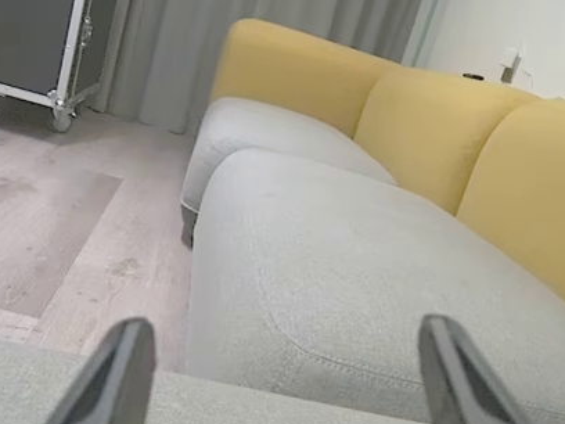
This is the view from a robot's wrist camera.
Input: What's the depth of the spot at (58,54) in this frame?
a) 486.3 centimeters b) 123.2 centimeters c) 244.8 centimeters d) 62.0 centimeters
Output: c)
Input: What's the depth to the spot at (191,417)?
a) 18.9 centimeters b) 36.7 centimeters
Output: b)
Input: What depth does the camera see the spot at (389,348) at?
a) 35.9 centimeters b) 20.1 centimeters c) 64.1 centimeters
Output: c)
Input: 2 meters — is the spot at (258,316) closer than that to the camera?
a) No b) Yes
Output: b)
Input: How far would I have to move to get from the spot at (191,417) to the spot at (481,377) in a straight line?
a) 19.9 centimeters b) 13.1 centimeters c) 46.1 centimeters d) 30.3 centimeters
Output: d)
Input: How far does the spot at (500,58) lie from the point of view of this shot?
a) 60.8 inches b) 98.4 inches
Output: b)
